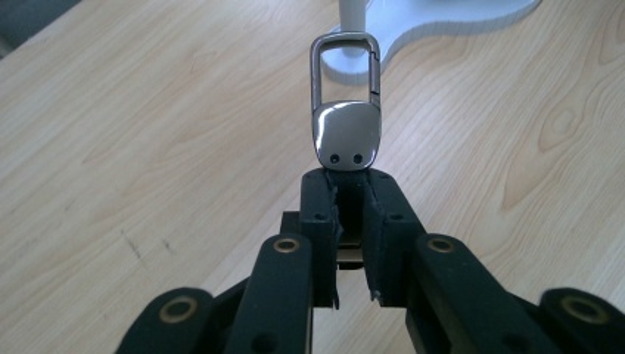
(1) Range to point (x=432, y=53)? [meters]
Solution: Somewhere near 0.278 meters.
(2) what is distance of point (x=55, y=300) to the camera
[meters]
Solution: I'd say 0.238 meters.
(3) What's the depth of point (x=445, y=124) in this frame? [meters]
Solution: Estimated at 0.253 meters.
(4) Point (x=56, y=78) and point (x=432, y=53): distance? [meters]
Solution: That's roughly 0.366 meters.
